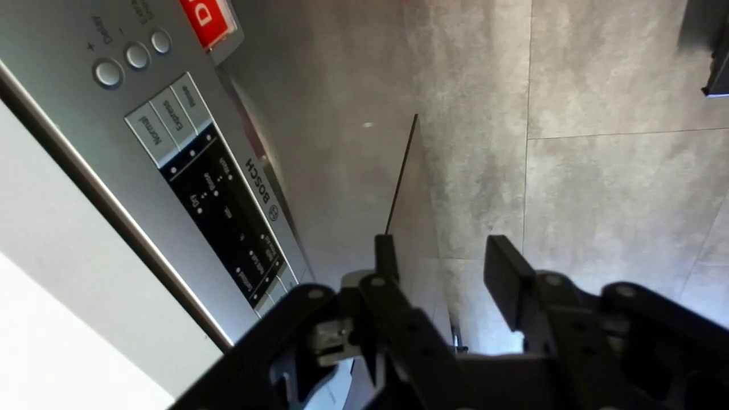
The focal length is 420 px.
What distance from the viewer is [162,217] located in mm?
209

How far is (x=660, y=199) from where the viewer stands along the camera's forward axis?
0.989 meters

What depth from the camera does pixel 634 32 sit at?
76.7 cm

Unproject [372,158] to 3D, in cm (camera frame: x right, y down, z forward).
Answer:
(1.1, -12.5, 104.7)

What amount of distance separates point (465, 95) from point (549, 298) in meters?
0.856

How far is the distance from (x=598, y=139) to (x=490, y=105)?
0.251 meters

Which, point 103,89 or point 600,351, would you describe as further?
point 103,89

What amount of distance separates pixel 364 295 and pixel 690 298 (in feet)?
4.674

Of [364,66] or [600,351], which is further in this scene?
[364,66]

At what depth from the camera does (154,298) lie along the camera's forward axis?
212mm

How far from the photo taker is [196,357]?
0.239 m

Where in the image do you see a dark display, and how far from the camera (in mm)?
(225,210), 247 mm

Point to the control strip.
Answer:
(86, 103)

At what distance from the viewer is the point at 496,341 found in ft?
4.991

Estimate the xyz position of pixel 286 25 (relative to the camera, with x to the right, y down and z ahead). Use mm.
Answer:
(-166, -371, 849)

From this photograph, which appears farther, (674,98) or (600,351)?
(674,98)

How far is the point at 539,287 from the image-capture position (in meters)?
0.123

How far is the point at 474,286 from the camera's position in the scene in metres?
1.343

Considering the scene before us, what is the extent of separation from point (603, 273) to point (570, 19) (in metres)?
0.736
